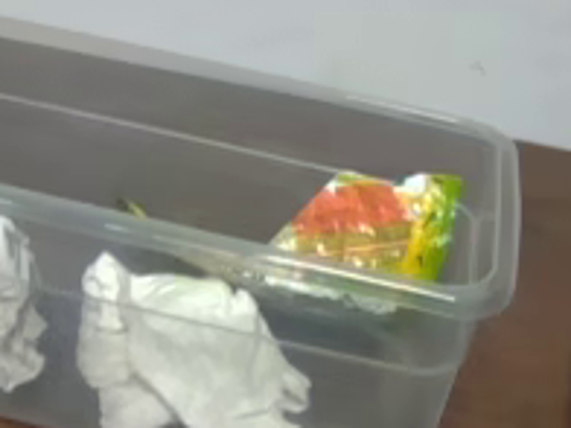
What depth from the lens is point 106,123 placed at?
404 mm

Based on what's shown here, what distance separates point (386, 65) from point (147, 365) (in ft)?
1.139

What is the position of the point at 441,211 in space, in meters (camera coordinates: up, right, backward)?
(0.001, 0.058, -0.349)

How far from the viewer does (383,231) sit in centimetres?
34.9

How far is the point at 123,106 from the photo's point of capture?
0.399 m

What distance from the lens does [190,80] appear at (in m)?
0.389

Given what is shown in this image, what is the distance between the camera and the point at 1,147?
1.369ft

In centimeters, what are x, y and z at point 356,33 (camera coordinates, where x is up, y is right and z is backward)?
(11.2, 4.5, -59.7)

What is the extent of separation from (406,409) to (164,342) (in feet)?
0.258

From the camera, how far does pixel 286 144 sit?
38.8 cm

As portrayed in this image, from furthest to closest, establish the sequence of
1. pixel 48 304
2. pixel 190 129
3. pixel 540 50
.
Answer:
pixel 540 50
pixel 190 129
pixel 48 304

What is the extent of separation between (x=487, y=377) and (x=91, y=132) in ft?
0.646

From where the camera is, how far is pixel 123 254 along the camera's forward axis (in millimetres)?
284

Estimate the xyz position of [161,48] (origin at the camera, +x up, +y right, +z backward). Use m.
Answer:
(0.107, -0.080, -0.623)

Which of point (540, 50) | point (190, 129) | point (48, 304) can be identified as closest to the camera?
point (48, 304)

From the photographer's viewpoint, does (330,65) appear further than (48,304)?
Yes

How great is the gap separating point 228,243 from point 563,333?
0.713 ft

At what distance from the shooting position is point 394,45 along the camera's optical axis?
0.596 m

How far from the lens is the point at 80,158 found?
41.2cm

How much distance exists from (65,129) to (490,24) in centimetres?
28.9

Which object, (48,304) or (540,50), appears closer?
(48,304)

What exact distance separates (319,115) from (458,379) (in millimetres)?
124

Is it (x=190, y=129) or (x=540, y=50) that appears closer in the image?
(x=190, y=129)
